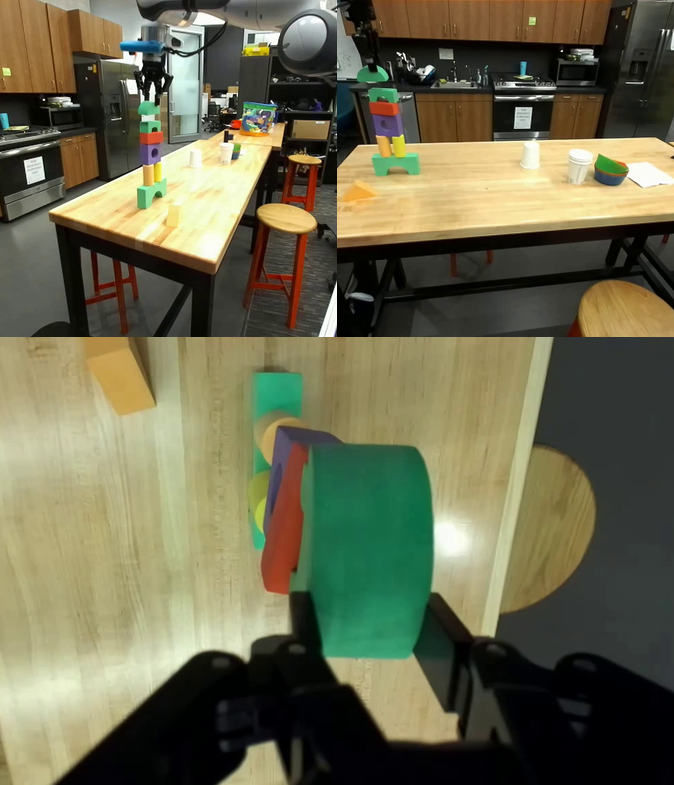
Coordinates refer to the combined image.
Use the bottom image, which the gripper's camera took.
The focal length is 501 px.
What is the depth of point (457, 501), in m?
0.56
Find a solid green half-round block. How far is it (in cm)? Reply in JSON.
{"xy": [370, 538], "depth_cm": 15.7}
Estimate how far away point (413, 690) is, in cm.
66.4
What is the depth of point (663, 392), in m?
1.12
